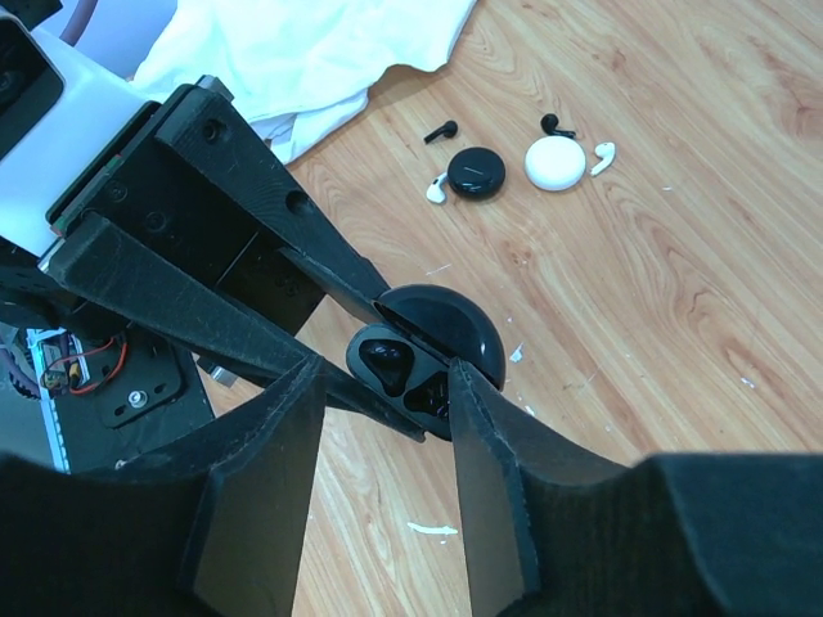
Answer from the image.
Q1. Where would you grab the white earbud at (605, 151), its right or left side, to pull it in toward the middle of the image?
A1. Left.

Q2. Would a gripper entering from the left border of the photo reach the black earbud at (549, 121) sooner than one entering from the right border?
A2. No.

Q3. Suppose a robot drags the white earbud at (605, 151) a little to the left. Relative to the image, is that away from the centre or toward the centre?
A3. Toward the centre.

